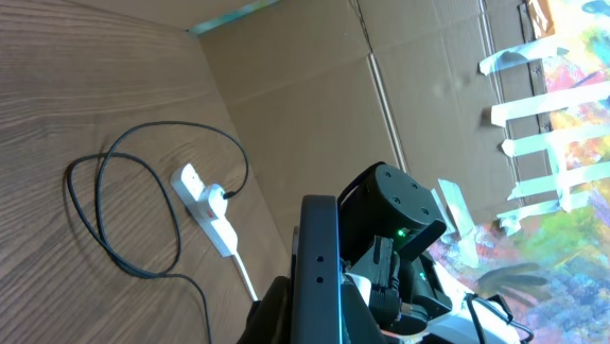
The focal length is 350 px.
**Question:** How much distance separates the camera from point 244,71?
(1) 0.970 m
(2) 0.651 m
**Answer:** 1

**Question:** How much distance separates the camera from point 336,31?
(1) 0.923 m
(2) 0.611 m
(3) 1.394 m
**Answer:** 1

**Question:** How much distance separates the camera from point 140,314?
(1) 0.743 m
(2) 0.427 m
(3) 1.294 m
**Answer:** 2

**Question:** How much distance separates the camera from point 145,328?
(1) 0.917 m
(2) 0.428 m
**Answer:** 2

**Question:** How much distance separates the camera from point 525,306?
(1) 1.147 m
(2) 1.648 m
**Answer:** 1

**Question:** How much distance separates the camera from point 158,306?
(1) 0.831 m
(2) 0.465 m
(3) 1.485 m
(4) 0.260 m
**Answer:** 2

